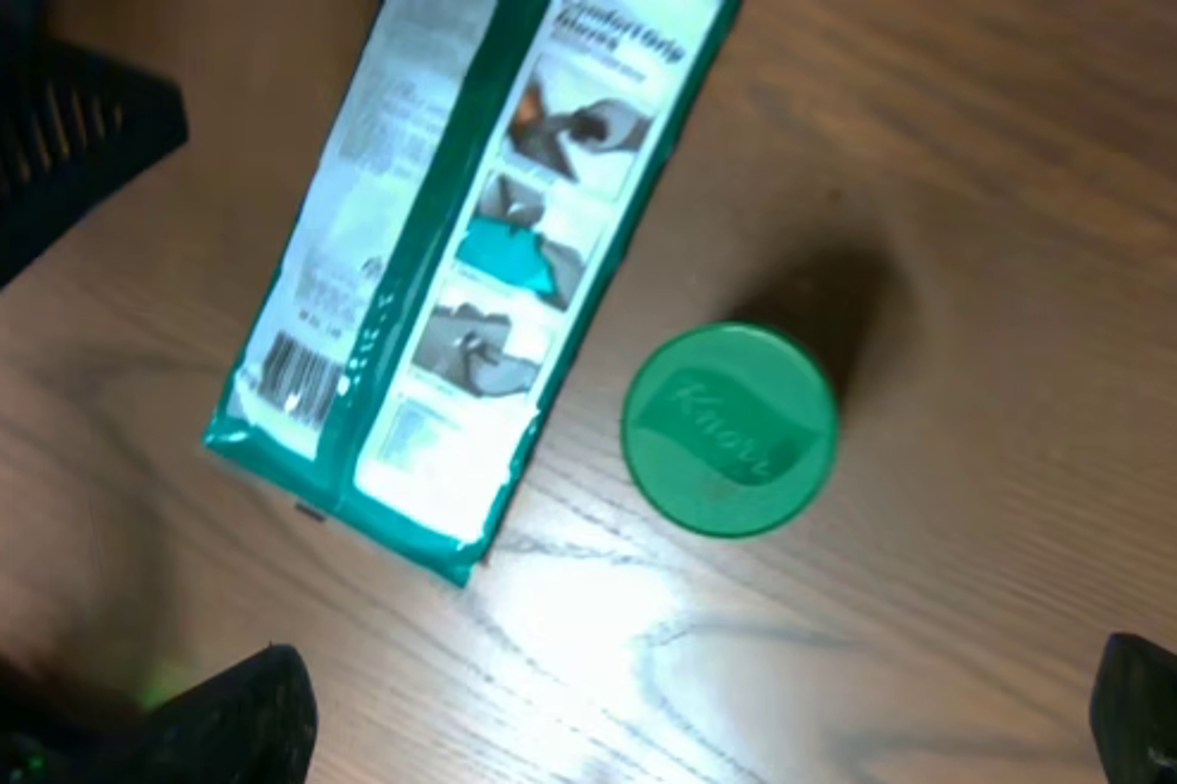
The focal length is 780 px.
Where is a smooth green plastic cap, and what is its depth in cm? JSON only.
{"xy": [730, 415], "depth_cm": 23.1}
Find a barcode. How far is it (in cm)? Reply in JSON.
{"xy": [301, 377], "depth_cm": 32.9}
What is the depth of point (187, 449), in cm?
36.0
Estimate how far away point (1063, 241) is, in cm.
28.7
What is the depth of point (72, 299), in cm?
36.2
